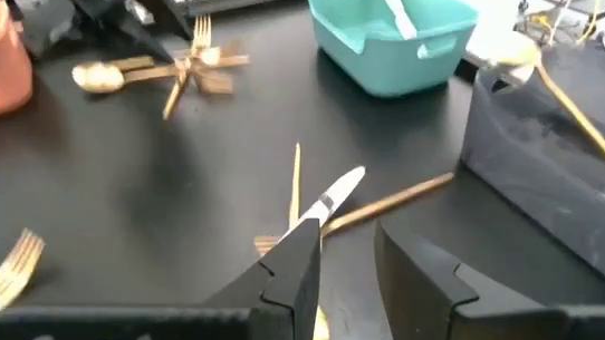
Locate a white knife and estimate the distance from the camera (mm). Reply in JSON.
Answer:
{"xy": [336, 190], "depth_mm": 292}

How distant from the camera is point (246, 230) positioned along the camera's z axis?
0.290m

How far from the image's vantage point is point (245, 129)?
0.384 m

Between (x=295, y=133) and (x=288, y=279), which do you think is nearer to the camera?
(x=288, y=279)

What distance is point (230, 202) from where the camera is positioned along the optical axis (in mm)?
312

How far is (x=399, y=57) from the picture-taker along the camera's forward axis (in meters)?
0.372

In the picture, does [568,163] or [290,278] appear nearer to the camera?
[290,278]

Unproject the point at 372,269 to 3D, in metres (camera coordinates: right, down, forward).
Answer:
(0.051, 0.072, 0.261)

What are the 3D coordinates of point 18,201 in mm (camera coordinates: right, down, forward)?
(-245, 27, 320)

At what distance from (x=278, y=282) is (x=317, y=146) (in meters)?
0.299

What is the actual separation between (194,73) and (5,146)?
213 millimetres

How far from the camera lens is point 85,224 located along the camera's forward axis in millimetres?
300

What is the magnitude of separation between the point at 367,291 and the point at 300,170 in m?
0.131

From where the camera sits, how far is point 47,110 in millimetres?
420

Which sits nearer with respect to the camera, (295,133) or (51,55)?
(295,133)

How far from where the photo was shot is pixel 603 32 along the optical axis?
2353mm

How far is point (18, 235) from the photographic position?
29.4cm

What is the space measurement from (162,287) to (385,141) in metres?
0.239
